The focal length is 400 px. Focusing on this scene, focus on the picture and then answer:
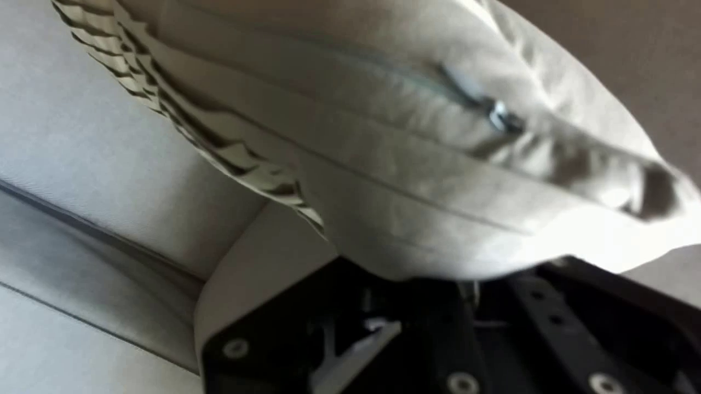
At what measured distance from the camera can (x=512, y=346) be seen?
0.089m

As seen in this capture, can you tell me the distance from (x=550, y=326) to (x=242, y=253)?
18.94 inches

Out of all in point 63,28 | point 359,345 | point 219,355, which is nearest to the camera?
point 219,355

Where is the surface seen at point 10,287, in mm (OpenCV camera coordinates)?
(-351, 91, 411)

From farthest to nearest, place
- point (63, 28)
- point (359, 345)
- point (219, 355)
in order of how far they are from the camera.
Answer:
point (63, 28)
point (359, 345)
point (219, 355)

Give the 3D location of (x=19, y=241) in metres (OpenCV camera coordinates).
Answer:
(-0.368, 0.047, 0.443)

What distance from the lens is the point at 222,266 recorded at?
0.555 metres

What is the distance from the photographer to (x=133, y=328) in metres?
0.476

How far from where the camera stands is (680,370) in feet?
0.300

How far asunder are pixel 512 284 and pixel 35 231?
546 mm

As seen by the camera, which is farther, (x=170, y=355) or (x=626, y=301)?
(x=170, y=355)

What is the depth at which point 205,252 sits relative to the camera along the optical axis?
564 millimetres

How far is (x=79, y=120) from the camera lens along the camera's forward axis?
45.3 centimetres

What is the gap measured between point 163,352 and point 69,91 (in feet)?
1.043

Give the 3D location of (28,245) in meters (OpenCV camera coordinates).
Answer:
(-0.362, 0.053, 0.447)

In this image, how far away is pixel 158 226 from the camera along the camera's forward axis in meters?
0.530

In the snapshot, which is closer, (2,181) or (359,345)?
(359,345)

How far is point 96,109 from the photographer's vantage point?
1.484 ft

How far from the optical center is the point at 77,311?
1.450 feet

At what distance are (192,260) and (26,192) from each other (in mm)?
206

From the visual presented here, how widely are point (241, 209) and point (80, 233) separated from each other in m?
0.196

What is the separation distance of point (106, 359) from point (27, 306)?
0.102 metres

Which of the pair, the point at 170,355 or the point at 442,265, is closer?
the point at 442,265
